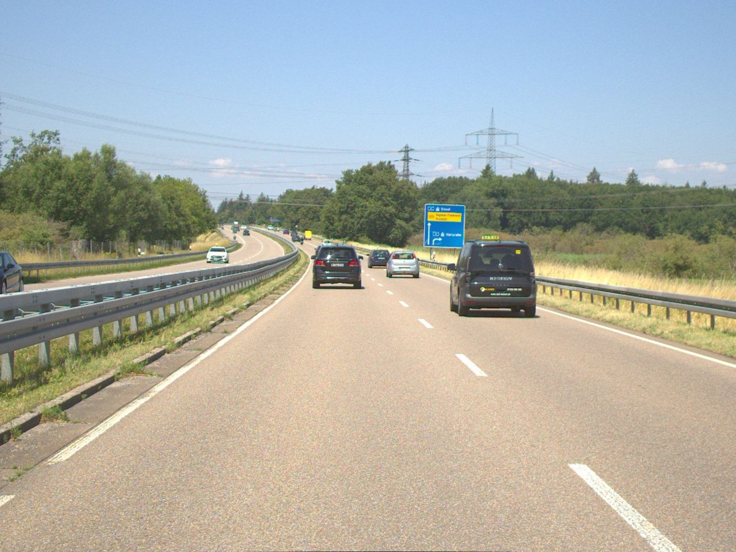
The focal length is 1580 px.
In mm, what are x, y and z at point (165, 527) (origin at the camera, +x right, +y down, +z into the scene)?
(-1102, 1359, 8582)

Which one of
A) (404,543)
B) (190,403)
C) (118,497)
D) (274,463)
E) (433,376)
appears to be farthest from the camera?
(433,376)

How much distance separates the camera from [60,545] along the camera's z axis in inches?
316

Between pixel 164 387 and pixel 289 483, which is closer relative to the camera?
pixel 289 483

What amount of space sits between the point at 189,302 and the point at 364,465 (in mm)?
22141

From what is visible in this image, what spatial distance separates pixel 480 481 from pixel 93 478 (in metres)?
2.55

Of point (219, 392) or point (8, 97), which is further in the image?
point (8, 97)

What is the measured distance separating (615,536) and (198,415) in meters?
6.44

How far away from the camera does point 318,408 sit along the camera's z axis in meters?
15.0

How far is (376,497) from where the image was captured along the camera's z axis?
973 cm

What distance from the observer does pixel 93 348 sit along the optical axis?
20677 mm

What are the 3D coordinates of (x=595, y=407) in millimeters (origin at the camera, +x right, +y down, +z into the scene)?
(2239, 1288, 15502)

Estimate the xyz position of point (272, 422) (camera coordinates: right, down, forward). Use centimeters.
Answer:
(-84, 127, 1385)

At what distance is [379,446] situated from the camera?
12193 millimetres

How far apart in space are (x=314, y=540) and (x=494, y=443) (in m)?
4.47

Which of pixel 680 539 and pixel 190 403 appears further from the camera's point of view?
pixel 190 403

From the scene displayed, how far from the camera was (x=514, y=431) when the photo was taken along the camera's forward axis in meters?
13.4

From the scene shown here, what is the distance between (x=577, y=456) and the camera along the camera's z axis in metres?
11.8

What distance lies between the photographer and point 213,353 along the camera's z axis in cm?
2241

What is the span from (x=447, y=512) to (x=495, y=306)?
2737cm

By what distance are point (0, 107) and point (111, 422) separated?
5068cm

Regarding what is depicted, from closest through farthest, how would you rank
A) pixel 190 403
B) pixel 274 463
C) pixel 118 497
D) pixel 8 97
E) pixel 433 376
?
pixel 118 497, pixel 274 463, pixel 190 403, pixel 433 376, pixel 8 97

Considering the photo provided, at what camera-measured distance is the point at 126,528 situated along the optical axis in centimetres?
854
